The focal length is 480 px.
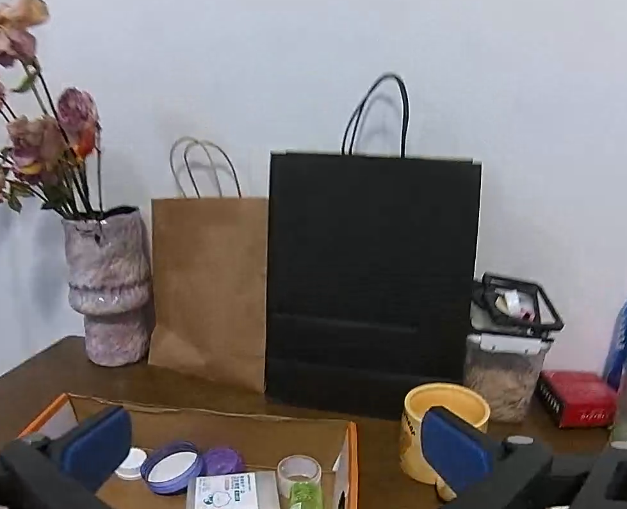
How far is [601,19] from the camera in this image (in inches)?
20.02

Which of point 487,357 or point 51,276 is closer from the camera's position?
point 487,357

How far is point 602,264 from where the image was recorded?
586 millimetres

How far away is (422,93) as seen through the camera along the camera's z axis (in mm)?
600

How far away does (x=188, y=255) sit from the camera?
67.4 centimetres

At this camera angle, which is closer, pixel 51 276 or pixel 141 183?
pixel 141 183

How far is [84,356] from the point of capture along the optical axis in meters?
0.722

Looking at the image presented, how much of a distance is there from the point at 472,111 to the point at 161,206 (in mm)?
464

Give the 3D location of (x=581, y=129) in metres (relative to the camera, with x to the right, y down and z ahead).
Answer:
(0.361, -0.174, 0.555)

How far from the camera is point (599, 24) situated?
1.679 ft

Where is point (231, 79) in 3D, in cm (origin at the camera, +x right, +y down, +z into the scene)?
(-11.5, -25.7, 65.6)

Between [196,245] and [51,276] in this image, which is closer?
[196,245]

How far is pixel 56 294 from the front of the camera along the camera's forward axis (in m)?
0.833

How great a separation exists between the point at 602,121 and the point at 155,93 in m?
0.652

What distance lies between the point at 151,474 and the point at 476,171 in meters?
0.475

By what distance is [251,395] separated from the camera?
63.3cm

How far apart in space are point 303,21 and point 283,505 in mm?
602

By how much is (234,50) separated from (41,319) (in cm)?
65.5

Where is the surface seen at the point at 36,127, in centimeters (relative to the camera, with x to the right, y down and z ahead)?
(-34.6, -17.0, 51.8)

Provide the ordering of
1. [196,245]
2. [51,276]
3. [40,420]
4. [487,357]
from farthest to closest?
[51,276] → [196,245] → [487,357] → [40,420]

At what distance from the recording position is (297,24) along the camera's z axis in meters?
0.615

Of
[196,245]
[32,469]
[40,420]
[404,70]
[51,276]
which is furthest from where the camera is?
[51,276]

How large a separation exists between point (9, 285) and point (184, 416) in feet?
2.131
